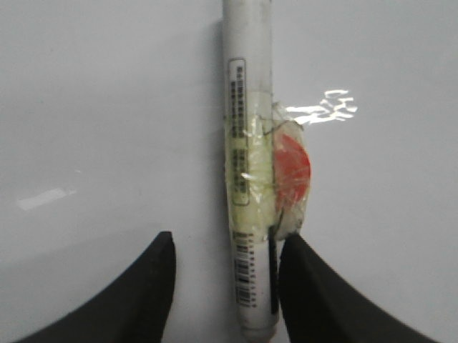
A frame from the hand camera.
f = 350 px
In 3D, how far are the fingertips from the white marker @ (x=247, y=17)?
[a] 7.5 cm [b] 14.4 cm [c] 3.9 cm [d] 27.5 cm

[a] 7.5 cm

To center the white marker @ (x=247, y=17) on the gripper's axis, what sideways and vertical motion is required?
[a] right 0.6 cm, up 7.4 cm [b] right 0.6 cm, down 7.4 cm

[a] right 0.6 cm, up 7.4 cm

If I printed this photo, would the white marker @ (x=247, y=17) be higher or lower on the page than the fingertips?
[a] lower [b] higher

[b] higher

